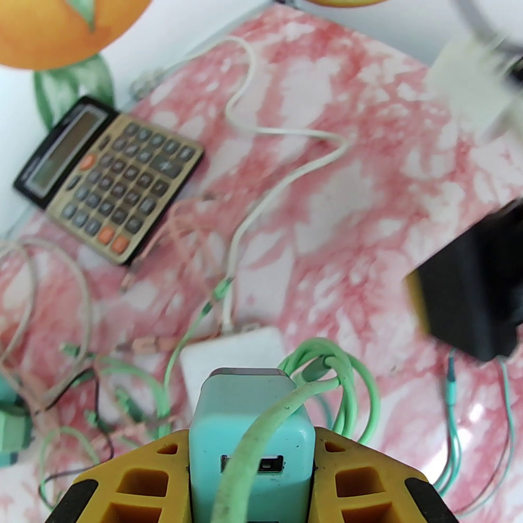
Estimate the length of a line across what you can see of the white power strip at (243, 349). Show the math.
True span ~ 8.0 cm
Opposite edges: (184, 382), (278, 331)
Span in the image = sqrt((278 - 184)**2 + (382 - 331)**2) = 107 px
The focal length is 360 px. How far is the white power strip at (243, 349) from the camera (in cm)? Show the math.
Distance = focal length * true span / span in the image = 360 * 8.0 / 107 = 26.9 cm
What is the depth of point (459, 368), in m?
0.256
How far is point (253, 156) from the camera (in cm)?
34.1
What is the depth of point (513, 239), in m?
0.106
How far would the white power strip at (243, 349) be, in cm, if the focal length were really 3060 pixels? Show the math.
Distance = focal length * true span / span in the image = 3060 * 8.0 / 107 = 228.8 cm
